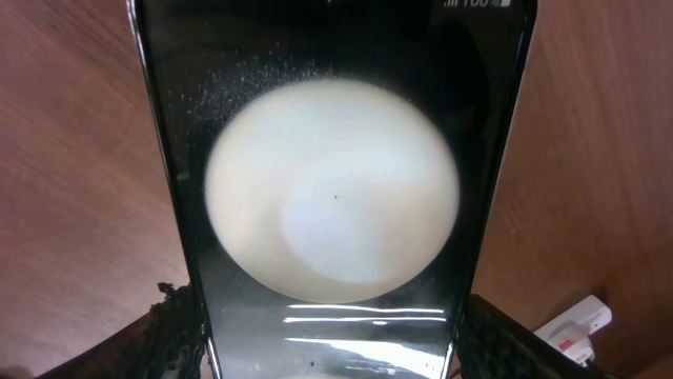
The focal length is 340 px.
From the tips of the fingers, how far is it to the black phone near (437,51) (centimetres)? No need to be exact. 7 centimetres, roughly.
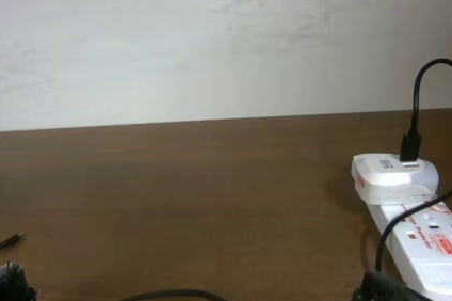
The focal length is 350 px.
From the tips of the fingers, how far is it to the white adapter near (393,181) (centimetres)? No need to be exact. 30 centimetres, roughly.
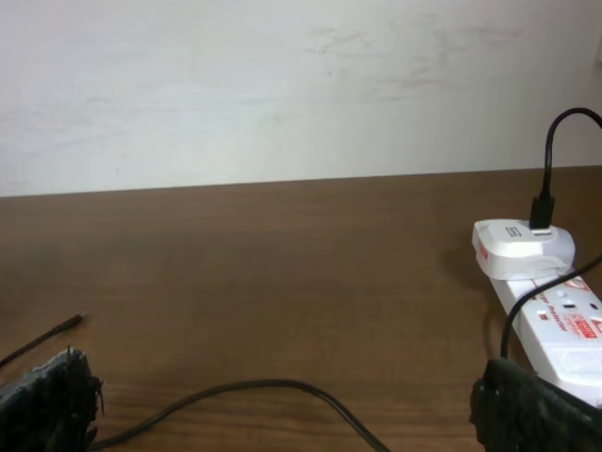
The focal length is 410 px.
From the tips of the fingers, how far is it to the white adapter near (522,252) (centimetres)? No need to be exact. 30 centimetres, roughly.
